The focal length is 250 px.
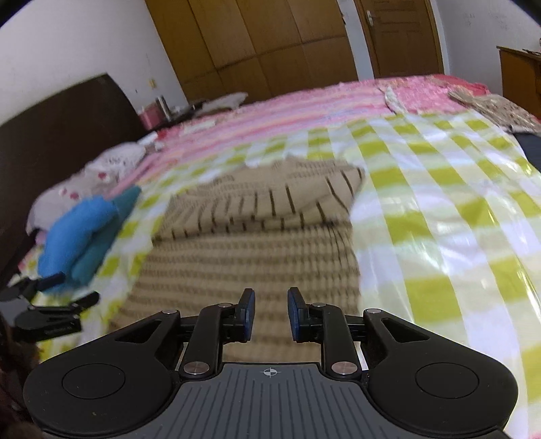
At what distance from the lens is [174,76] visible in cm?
206.6

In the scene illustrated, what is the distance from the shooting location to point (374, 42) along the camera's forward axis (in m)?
1.99

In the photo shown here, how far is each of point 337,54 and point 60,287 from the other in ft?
8.08

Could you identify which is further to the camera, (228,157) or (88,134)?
(88,134)

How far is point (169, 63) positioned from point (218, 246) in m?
2.55

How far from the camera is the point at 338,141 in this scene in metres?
0.55

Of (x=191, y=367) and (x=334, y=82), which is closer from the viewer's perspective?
(x=191, y=367)

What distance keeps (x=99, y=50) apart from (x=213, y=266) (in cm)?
198.3

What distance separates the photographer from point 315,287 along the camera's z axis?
0.27 m

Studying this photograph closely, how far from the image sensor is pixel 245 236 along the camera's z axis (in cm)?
37.6

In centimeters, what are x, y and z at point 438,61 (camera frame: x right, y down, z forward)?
(195.5, -200.5, 192.8)

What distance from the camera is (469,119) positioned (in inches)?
18.60

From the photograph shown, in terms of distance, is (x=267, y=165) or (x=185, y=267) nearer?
(x=185, y=267)

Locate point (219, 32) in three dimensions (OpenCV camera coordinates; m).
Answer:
(-0.473, -1.857, 1.744)

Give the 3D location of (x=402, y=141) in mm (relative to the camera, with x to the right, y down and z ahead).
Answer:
(287, -200, 469)

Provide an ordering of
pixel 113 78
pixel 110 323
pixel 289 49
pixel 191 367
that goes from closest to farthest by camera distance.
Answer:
pixel 191 367 < pixel 110 323 < pixel 113 78 < pixel 289 49

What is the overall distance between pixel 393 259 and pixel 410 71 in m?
3.02

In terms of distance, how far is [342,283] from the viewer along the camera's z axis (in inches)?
10.49

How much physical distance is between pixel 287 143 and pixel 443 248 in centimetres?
47.5

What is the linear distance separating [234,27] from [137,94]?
1057mm

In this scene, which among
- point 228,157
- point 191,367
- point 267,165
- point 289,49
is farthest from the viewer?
point 289,49

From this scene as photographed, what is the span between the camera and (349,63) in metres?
1.84

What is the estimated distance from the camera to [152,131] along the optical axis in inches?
59.84
